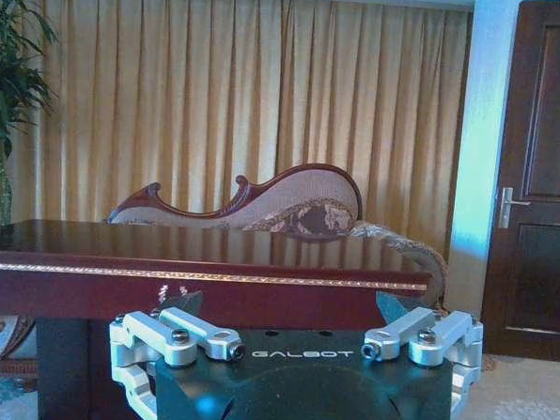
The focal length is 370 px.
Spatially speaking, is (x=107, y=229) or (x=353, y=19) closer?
(x=107, y=229)

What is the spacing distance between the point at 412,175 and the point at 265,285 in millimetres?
2535

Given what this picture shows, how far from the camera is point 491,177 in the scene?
2228 mm

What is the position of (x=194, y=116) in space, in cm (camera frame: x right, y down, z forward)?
(-66.3, -72.8, 286.5)

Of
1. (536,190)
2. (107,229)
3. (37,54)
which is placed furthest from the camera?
(37,54)

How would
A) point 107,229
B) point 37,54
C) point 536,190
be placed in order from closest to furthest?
point 107,229 → point 536,190 → point 37,54

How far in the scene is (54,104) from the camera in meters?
2.78

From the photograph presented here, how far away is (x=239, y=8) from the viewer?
2808 mm

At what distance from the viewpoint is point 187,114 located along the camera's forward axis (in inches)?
112.66

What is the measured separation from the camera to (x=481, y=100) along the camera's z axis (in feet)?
7.86

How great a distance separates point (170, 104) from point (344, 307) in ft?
8.08

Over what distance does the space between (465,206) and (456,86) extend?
3.659ft

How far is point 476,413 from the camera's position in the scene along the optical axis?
1.62m

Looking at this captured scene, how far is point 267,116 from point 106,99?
1250mm

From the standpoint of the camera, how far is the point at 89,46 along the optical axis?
2.76m

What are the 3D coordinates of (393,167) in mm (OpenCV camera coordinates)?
(933, -350, 3053)

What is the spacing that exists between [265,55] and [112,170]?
1.50 meters

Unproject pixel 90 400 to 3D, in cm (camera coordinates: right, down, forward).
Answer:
(-67.4, 68.0, 127.8)

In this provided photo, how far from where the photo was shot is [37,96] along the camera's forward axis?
2567mm

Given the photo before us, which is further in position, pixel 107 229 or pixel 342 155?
pixel 342 155

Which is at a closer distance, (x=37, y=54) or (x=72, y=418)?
(x=72, y=418)

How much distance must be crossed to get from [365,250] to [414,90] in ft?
7.82

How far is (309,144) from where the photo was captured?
298.5 cm
